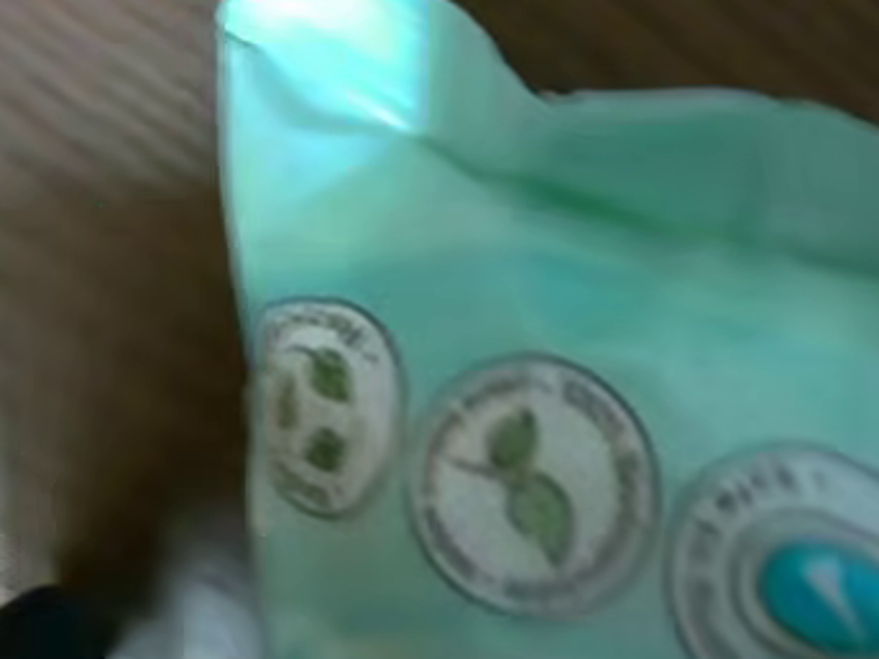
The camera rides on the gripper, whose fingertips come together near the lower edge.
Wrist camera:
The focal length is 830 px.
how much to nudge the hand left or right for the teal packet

1.7 cm to the right

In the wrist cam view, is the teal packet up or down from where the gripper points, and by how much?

4.8 cm up

